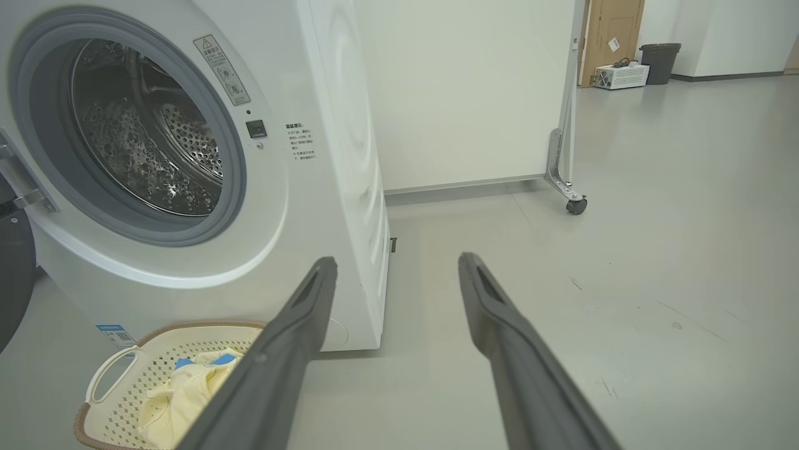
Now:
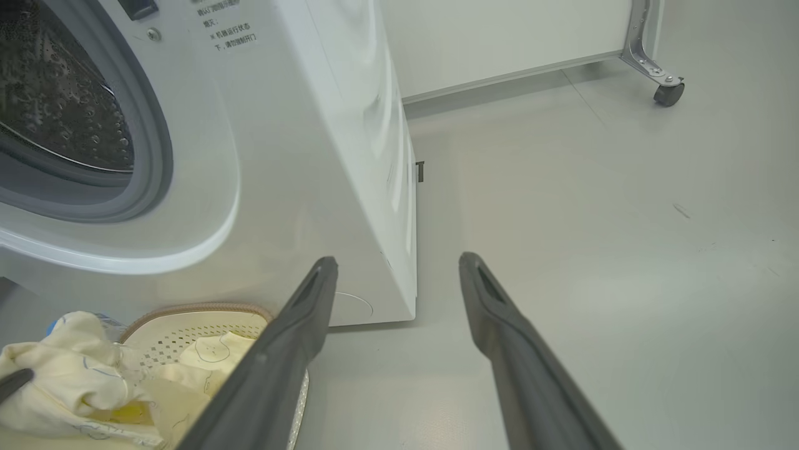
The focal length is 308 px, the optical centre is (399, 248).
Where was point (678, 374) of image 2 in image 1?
hidden
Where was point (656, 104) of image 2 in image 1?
[569, 212]
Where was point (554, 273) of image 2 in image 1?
hidden
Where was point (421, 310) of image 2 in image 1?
[384, 344]
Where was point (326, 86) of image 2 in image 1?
[344, 182]
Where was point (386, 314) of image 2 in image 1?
[358, 341]
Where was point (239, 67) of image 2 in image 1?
[303, 169]
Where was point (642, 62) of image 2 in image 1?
[558, 183]
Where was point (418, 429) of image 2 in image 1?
[374, 432]
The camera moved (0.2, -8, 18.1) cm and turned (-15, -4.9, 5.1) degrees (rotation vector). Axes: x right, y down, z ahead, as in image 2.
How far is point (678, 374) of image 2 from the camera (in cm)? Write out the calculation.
Same point in image 1: hidden, so can't triangulate
Depth by eye ≈ 39.7 cm
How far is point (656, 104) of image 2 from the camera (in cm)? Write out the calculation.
Same point in image 1: (569, 212)
Lens distortion: too large to triangulate
Depth by eye ≈ 74.9 cm
